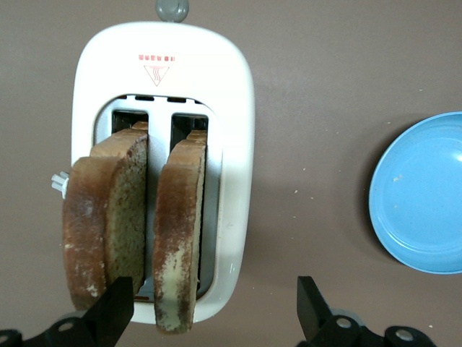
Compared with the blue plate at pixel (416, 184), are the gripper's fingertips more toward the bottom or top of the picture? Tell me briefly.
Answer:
The gripper's fingertips are nearer the bottom of the picture than the blue plate at pixel (416, 184).
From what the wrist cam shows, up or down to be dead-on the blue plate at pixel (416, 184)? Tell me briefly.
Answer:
Should be up.
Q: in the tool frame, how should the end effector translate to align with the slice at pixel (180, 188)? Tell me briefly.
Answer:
Approximately 14 millimeters to the left and 60 millimeters up.
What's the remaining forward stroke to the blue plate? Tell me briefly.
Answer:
Approx. 186 millimeters.
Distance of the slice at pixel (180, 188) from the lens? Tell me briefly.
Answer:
About 130 millimeters from the camera.
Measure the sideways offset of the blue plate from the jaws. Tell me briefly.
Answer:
For the blue plate: 238 millimeters to the right.
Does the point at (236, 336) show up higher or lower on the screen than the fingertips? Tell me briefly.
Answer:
In the image, the point at (236, 336) appears lower than the fingertips.
